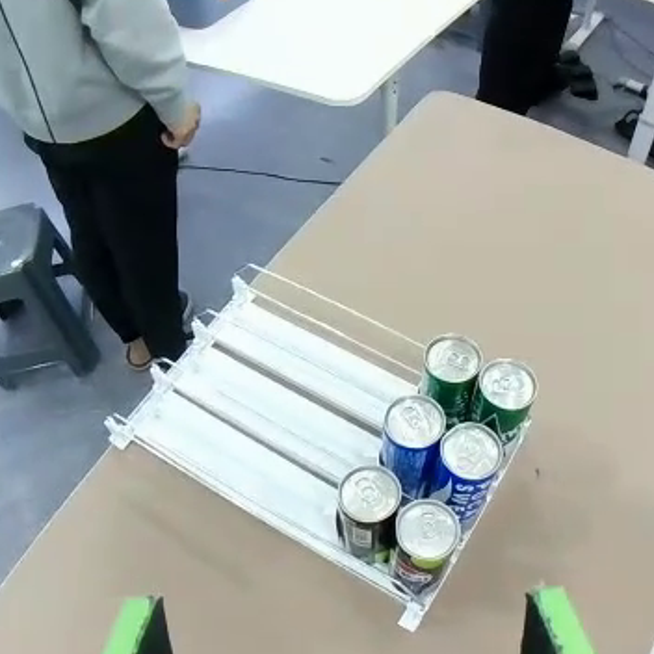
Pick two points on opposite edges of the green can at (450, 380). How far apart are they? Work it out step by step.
Real span ≈ 4.4 cm
Opposite edges: (424, 375), (474, 385)
Apparent span = √((474 − 424)² + (385 − 375)²) = 51 px
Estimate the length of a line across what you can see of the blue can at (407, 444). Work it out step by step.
Real span ≈ 4.7 cm
Opposite edges: (384, 439), (438, 452)
Apparent span = √((438 − 384)² + (452 − 439)²) = 56 px
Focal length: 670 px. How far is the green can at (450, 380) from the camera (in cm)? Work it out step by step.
Depth = focal length × real span / apparent span = 670 × 4.4 / 51 = 57.8 cm
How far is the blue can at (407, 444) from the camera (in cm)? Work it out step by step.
Depth = focal length × real span / apparent span = 670 × 4.7 / 56 = 56.2 cm
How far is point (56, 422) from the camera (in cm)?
174.7
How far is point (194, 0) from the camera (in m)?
1.131
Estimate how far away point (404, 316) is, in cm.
78.5
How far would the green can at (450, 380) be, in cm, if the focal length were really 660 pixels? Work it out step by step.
Depth = focal length × real span / apparent span = 660 × 4.4 / 51 = 56.9 cm
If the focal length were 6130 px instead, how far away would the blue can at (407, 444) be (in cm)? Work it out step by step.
Depth = focal length × real span / apparent span = 6130 × 4.7 / 56 = 514.5 cm
